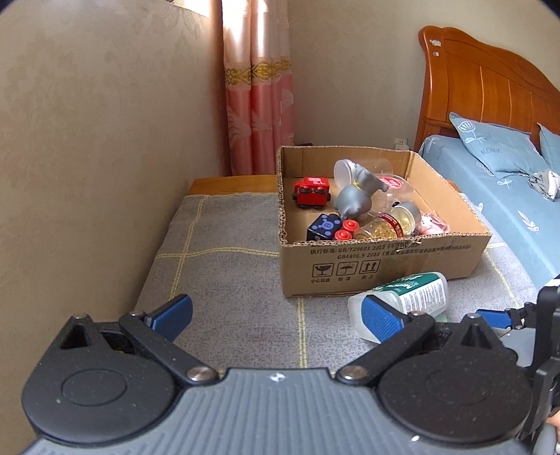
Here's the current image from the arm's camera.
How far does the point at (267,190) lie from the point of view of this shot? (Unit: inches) Somewhere near 17.4 in.
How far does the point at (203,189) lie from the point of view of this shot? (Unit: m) 0.457 m.
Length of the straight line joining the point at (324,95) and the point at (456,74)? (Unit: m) Estimated: 0.738 m.
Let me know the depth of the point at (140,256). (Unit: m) 0.303 m or so.
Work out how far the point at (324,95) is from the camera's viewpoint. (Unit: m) That's 1.198 m.
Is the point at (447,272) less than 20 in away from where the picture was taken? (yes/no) Yes
